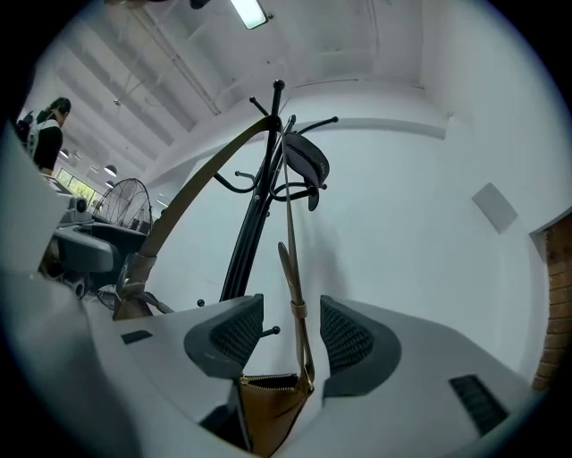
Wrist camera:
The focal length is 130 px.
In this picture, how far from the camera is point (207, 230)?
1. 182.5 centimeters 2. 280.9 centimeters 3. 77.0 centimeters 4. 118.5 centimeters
3. 77.0 centimeters
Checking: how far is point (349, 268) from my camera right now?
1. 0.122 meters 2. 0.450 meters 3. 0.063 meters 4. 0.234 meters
2. 0.450 meters
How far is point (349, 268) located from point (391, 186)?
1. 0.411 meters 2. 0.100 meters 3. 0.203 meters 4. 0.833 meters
1. 0.411 meters
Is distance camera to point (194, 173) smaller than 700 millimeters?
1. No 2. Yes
1. No
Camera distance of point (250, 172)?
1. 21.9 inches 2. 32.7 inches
2. 32.7 inches
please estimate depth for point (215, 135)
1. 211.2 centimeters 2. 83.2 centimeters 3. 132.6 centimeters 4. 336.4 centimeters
3. 132.6 centimeters
